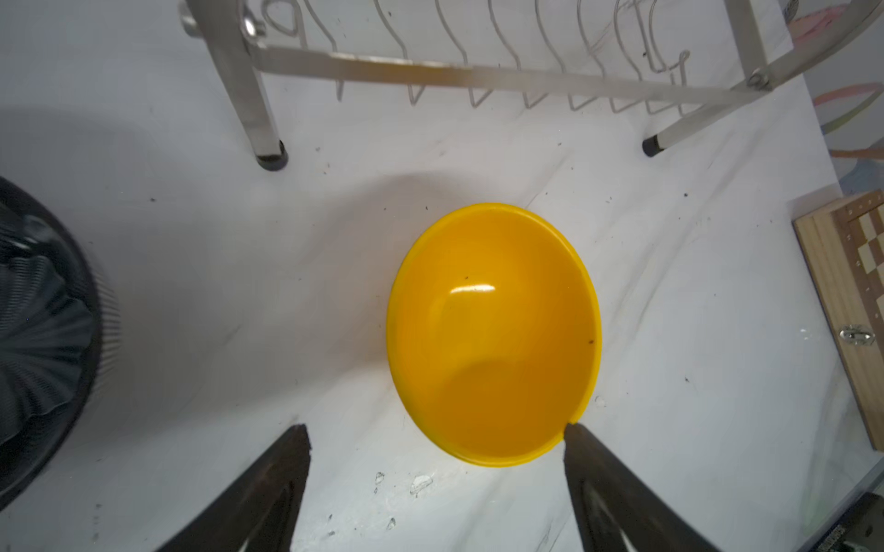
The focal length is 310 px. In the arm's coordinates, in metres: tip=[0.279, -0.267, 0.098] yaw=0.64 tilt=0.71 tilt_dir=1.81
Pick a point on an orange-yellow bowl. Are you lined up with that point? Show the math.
Orange-yellow bowl: pixel (495, 320)
Going straight down, the gripper lands at: (409, 420)
Offset right in the image ~ 0.069 m
Offset up in the image ~ 0.038 m
Image right, in the arm's axes = (cos(yaw), sin(yaw)) = (cos(0.64), sin(0.64)) = (0.802, 0.597)
Image up, in the arm's axes = (-sin(yaw), cos(yaw)) = (-0.597, 0.802)
Move = offset right * image right + offset up * image up = 0.069 * (0.802, 0.597) + 0.038 * (-0.597, 0.802) = (0.033, 0.072) m
Goal = tip + move = (0.279, -0.267) + (0.033, 0.072) = (0.312, -0.195) m
Length of the move = sqrt(0.033**2 + 0.072**2) = 0.079 m
Lined up (within 0.02 m)? 0.079 >= 0.02, so no
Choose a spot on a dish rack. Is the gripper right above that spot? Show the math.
Dish rack: pixel (222, 21)
Going straight down, the gripper lands at: (409, 420)
Offset right in the image ~ -0.067 m
Offset up in the image ~ 0.120 m
Image right, in the arm's axes = (cos(yaw), sin(yaw)) = (cos(0.64), sin(0.64)) = (0.802, 0.597)
Image up, in the arm's axes = (-sin(yaw), cos(yaw)) = (-0.597, 0.802)
Move = offset right * image right + offset up * image up = -0.067 * (0.802, 0.597) + 0.120 * (-0.597, 0.802) = (-0.125, 0.056) m
Goal = tip + move = (0.279, -0.267) + (-0.125, 0.056) = (0.154, -0.211) m
Length of the move = sqrt((-0.125)**2 + 0.056**2) = 0.137 m
Lined up (within 0.02 m)? 0.137 >= 0.02, so no
